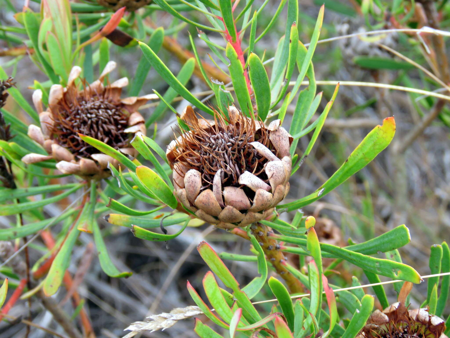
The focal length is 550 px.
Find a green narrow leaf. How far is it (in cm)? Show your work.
Position in the image: (363, 261)
Edges: (275, 235), (420, 278)
Size in the image = sqrt((420 - 275)^2 + (278 - 235)^2) = 151 px
Real size ≈ 5.9 cm
Depth = focal length * real size / size in the image = 550 * 5.9 / 151 = 21.5 cm
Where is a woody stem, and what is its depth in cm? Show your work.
Position in the image: (273, 254)
Edges: (252, 225), (301, 292)
Size in the image = sqrt((301 - 252)^2 + (292 - 225)^2) = 83 px
Real size ≈ 3.9 cm
Depth = focal length * real size / size in the image = 550 * 3.9 / 83 = 25.8 cm
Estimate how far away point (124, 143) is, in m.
0.29
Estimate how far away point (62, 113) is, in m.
0.30
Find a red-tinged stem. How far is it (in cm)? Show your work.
Position in the image: (239, 52)
Edges: (221, 17), (252, 94)
Size in the image = sqrt((252 - 221)^2 + (94 - 17)^2) = 83 px
Real size ≈ 3.8 cm
Depth = focal length * real size / size in the image = 550 * 3.8 / 83 = 25.2 cm
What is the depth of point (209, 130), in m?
0.24
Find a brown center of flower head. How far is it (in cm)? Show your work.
Position in the image: (223, 150)
Edges: (175, 150), (271, 149)
Size in the image = sqrt((271 - 175)^2 + (150 - 149)^2) = 96 px
Real size ≈ 4.1 cm
Depth = focal length * real size / size in the image = 550 * 4.1 / 96 = 23.5 cm
